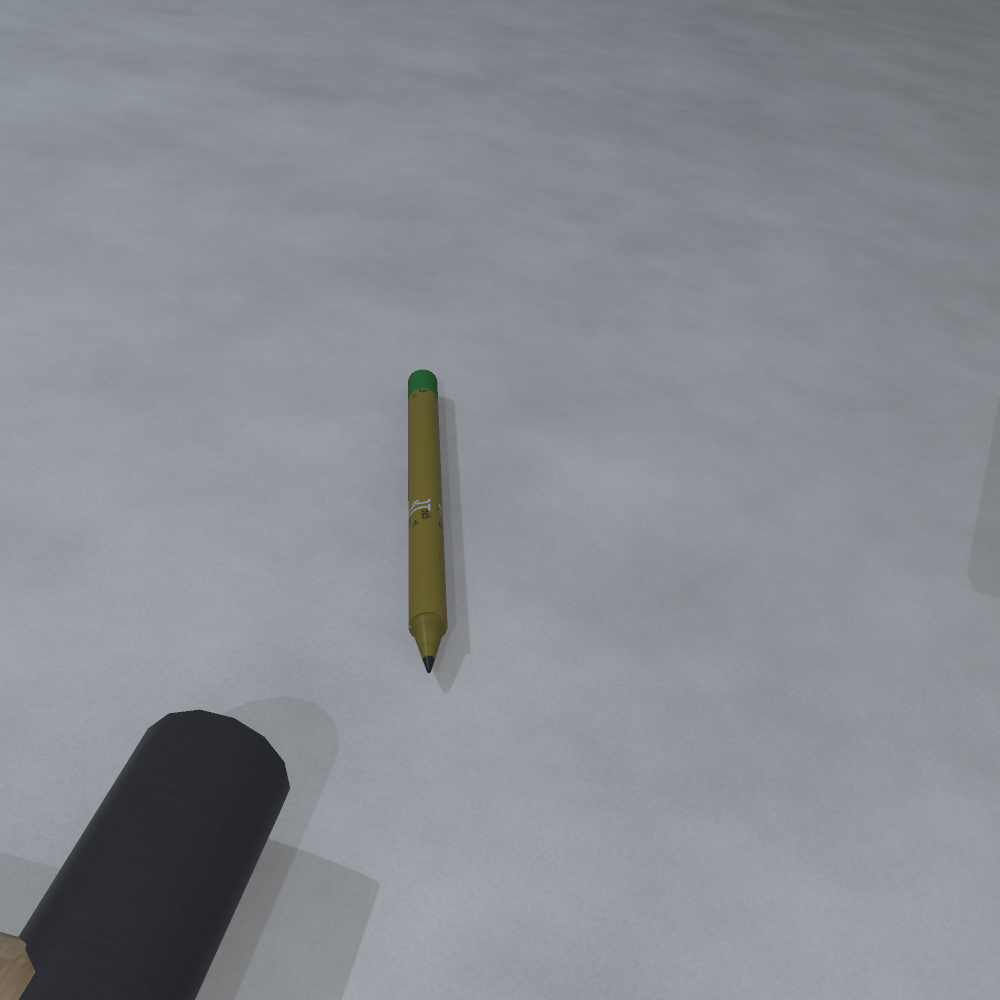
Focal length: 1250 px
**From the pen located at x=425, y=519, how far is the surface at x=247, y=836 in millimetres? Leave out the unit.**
113

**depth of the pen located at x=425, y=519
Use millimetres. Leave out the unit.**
296

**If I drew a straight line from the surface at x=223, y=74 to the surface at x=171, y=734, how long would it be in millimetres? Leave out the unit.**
454

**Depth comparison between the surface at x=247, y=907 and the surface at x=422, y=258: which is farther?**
surface at x=422, y=258

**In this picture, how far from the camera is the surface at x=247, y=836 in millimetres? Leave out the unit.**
197

